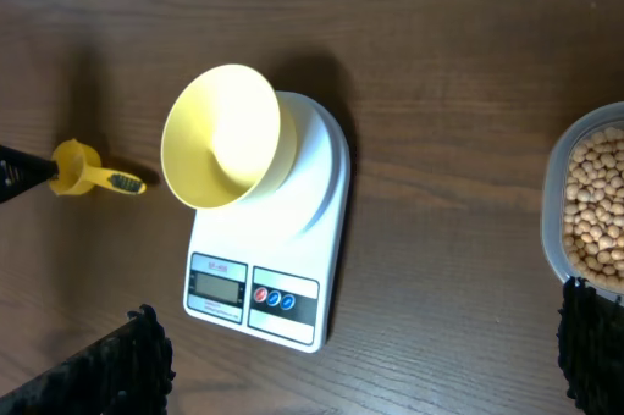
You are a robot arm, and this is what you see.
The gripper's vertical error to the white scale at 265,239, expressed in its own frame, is 109 mm down.
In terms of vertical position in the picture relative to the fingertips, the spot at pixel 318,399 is further down.
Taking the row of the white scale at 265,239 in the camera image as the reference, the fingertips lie below it.
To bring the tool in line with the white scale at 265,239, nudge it left.
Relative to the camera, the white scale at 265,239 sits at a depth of 345 mm.
